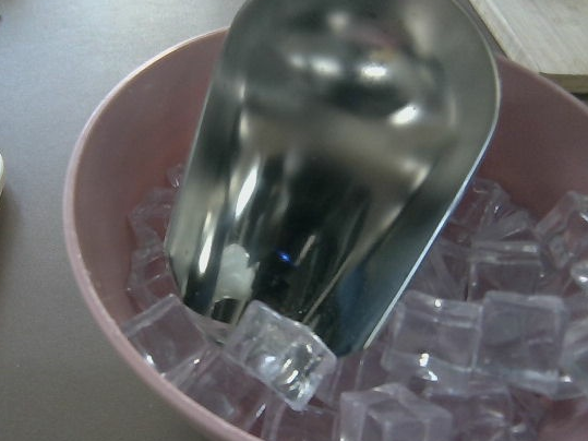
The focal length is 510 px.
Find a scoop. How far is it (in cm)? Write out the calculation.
Location: (274, 211)
Edges: (202, 116), (461, 192)
Apparent size = sqrt((461 - 202)**2 + (192 - 116)**2) = 270 px
Actual size ~ 9.4 cm
Depth = focal length * actual size / apparent size = 510 * 9.4 / 270 = 17.8 cm
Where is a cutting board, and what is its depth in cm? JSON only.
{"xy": [538, 21], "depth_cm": 39.8}
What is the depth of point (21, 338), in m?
0.23
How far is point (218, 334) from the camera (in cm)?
17.2
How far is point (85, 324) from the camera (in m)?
0.24
